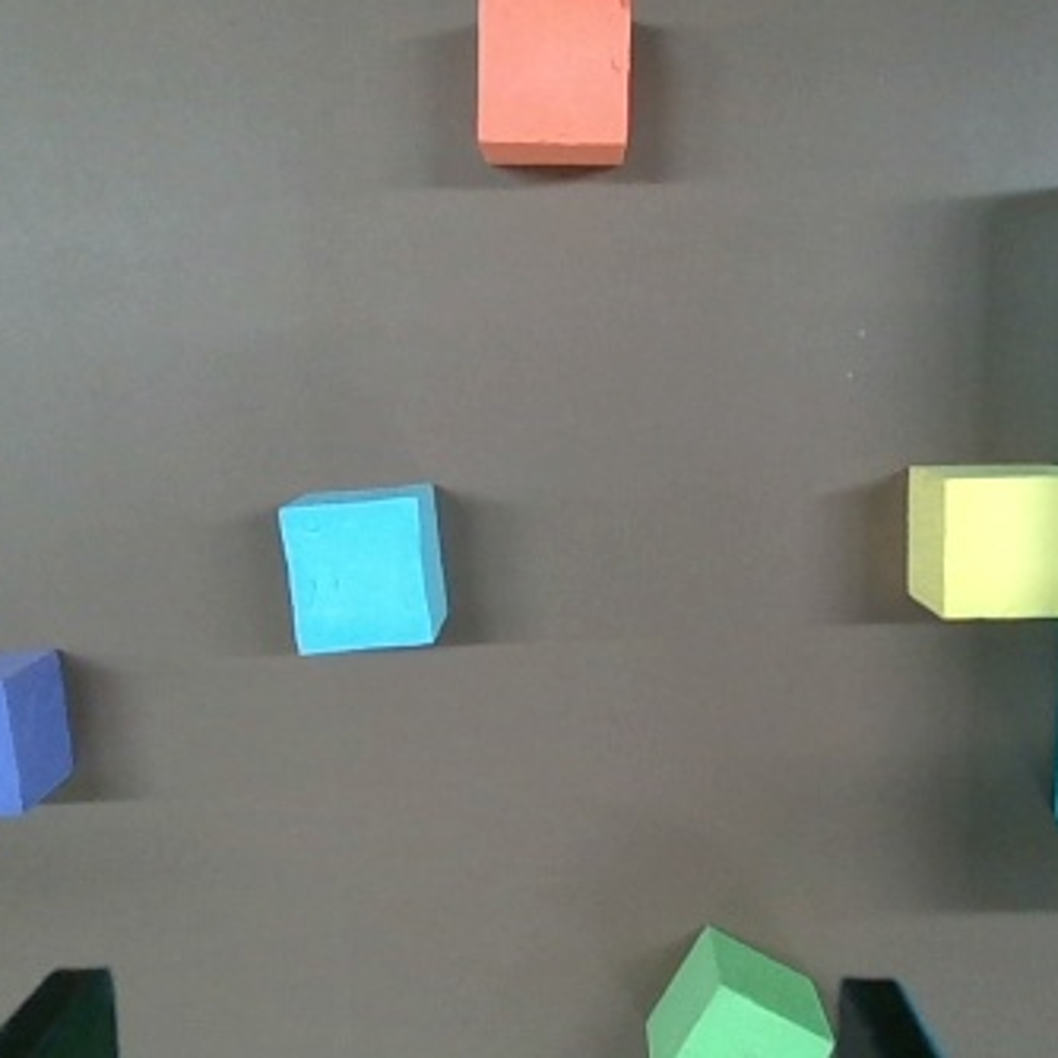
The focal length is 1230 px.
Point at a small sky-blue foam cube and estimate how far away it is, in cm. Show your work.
Location: (365, 584)
Edges: (356, 492), (371, 647)
Size in pixels = √((371 − 356)² + (647 − 492)²) = 156 px
True size ≈ 6.5 cm
Distance = focal length × true size ÷ size in pixels = 1230 × 6.5 ÷ 156 = 51.2 cm
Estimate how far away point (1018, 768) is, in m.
0.577
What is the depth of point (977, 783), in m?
0.579
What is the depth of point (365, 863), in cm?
58.8
